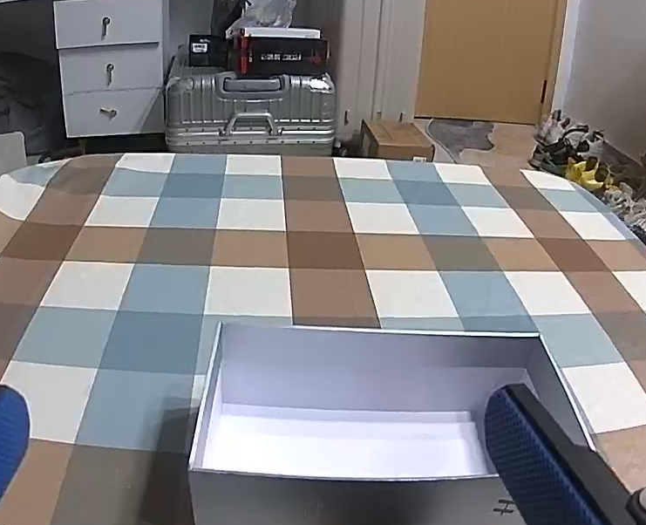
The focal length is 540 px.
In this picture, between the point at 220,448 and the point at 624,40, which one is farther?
the point at 624,40

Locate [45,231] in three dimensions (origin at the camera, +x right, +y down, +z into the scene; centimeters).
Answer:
(-25.7, -2.7, 45.2)

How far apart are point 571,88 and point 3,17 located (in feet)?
8.254

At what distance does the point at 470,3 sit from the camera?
2.068 metres

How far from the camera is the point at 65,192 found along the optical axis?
0.516 meters

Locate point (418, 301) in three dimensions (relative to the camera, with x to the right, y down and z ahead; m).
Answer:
(0.076, 0.031, 0.420)

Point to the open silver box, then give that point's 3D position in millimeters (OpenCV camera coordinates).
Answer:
[364,434], at (26, 99, 299)

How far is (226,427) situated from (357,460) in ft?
0.251

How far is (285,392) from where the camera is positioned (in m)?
0.302

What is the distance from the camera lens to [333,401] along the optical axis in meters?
0.307

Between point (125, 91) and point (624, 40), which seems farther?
point (624, 40)

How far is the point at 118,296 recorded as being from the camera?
38.6 centimetres

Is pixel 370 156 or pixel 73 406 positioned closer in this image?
pixel 73 406

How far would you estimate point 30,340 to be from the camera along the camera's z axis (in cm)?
33.1

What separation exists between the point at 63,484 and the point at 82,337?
125 mm

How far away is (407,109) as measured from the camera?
5.700 ft

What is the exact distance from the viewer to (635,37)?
1804 millimetres

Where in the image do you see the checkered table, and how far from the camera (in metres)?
(343, 238), 0.492 metres

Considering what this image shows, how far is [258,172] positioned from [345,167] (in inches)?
4.14
